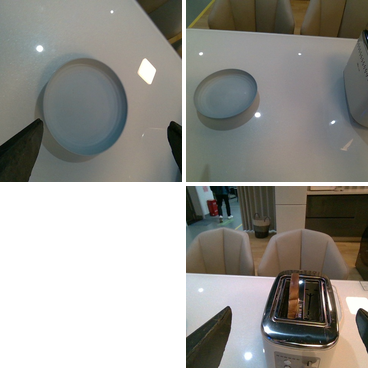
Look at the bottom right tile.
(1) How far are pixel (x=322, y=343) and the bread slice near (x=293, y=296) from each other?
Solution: 0.102 meters
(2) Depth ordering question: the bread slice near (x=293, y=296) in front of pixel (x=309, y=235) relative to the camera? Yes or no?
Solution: yes
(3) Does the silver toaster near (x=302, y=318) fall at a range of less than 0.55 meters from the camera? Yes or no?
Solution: yes
